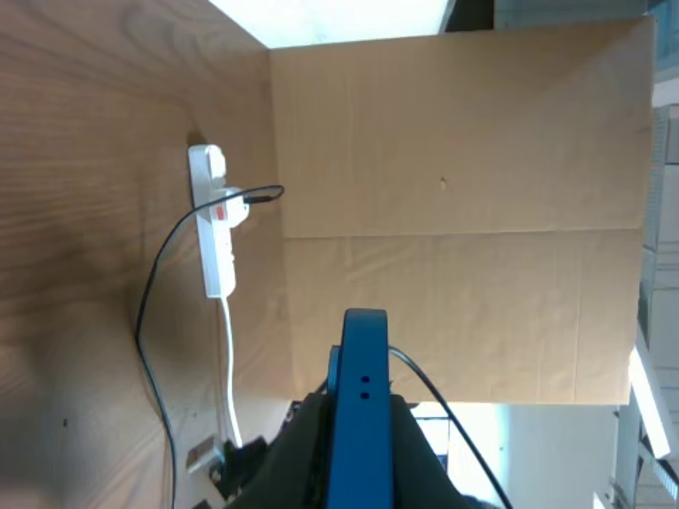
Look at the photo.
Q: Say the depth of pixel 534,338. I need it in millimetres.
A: 1000
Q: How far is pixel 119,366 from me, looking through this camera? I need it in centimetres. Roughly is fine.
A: 45
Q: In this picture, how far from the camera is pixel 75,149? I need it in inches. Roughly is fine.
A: 16
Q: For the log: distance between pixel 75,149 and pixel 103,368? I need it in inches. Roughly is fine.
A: 8
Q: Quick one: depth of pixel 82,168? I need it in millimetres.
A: 405
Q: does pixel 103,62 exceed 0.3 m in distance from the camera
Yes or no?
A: yes
